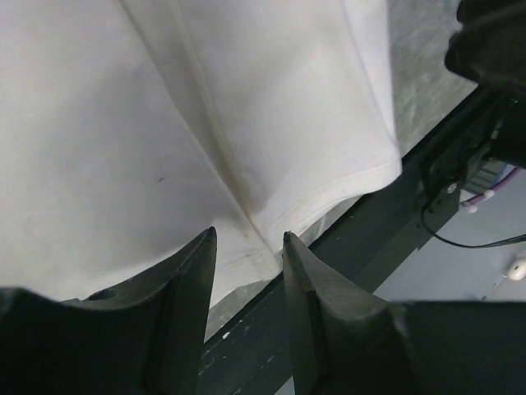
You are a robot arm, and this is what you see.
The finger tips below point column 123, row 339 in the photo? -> No
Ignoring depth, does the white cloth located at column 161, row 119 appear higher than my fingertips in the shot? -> Yes
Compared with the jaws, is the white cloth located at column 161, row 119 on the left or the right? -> Left
